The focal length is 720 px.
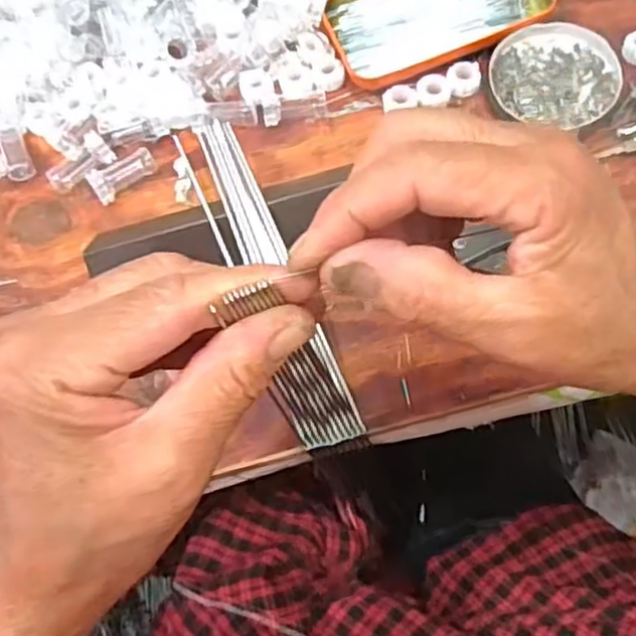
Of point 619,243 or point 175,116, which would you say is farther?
point 175,116

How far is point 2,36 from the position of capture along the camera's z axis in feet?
1.580

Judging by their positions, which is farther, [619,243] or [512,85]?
[512,85]

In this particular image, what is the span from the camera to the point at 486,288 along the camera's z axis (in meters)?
0.209

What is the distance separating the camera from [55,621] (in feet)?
0.721

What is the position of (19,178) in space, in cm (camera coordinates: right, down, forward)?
(-18.8, -8.9, 47.1)

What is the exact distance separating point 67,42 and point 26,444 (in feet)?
1.156

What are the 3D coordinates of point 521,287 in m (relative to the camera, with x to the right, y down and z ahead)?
(0.061, -0.009, 0.208)

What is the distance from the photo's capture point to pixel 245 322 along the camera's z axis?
229 mm

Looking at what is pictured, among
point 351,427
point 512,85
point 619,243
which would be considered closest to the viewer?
point 619,243

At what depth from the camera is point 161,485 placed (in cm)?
21.3

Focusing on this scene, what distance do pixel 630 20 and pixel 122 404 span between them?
0.426 meters

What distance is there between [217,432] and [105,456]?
3.2 centimetres

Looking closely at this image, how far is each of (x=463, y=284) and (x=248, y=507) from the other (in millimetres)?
398

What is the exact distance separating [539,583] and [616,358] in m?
0.339

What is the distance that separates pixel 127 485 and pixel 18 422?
34mm

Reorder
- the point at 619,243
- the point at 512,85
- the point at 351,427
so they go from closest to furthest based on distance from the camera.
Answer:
the point at 619,243 < the point at 351,427 < the point at 512,85

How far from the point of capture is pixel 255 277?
0.727 feet

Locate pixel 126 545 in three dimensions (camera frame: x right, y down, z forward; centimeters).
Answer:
(-5.4, 6.5, 21.5)

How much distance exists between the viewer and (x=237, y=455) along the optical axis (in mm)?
391

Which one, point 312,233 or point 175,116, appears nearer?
point 312,233

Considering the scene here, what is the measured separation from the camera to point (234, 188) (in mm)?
415

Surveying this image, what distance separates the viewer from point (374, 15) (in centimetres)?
47.5
